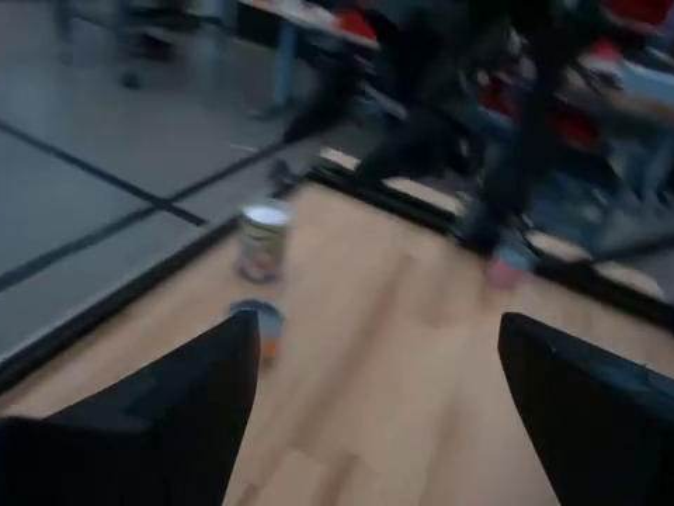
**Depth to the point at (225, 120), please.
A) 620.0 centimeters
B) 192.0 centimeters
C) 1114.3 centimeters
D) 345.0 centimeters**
D)

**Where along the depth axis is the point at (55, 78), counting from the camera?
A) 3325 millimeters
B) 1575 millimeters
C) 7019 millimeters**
A)

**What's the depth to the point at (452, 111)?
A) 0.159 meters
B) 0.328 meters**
B)

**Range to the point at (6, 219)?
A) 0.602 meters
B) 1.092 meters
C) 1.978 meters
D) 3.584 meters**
C)

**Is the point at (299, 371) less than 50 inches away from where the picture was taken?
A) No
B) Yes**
B)

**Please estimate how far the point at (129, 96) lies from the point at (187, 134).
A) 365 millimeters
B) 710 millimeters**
B)

